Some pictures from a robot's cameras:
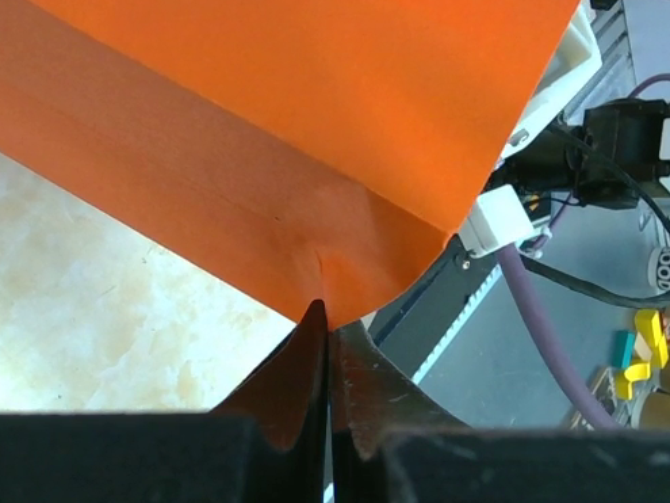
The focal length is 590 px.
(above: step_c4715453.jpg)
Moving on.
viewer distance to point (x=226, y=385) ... 38 centimeters.
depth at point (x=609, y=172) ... 48 centimeters.
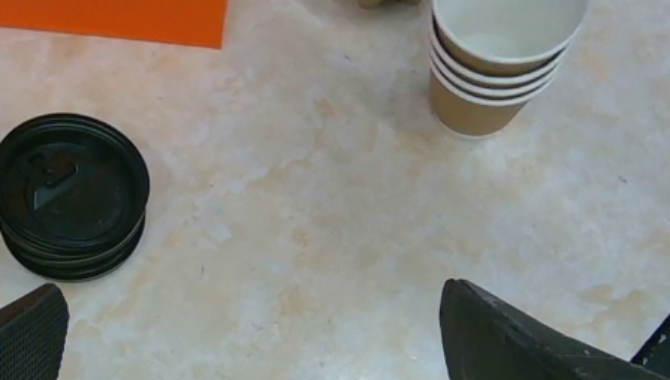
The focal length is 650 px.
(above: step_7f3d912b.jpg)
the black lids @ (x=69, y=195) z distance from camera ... 38 centimeters.
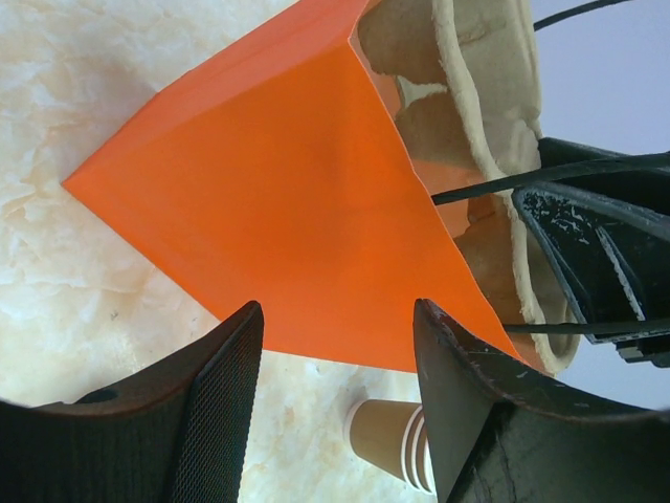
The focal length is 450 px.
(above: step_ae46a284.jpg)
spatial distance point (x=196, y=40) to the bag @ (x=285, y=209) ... 26 centimeters.
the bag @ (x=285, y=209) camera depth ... 23 centimeters.
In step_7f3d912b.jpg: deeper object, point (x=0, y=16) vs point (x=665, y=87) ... Point (x=665, y=87).
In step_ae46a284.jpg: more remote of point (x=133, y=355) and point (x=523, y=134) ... Point (x=133, y=355).
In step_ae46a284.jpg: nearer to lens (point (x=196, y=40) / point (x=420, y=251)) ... Point (x=420, y=251).
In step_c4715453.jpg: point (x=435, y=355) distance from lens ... 52 centimeters.
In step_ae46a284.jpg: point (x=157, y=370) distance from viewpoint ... 9 centimeters.
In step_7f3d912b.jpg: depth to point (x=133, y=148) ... 40 centimeters.
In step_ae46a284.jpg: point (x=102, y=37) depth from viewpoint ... 34 centimeters.
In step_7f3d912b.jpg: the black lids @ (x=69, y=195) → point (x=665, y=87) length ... 50 centimeters.
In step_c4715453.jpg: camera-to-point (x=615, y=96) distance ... 74 centimeters.
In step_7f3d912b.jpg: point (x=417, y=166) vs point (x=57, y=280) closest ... Point (x=57, y=280).
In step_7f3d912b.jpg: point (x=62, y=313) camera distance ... 14 centimeters.
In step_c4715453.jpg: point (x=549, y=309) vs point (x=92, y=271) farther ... Point (x=549, y=309).
